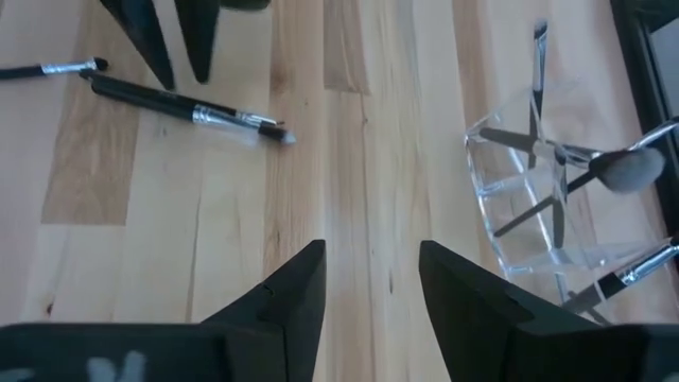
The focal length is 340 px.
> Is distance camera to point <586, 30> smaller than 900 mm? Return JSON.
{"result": true}
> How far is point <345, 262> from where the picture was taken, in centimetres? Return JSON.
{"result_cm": 24.7}
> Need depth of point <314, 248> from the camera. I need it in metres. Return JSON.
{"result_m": 0.096}
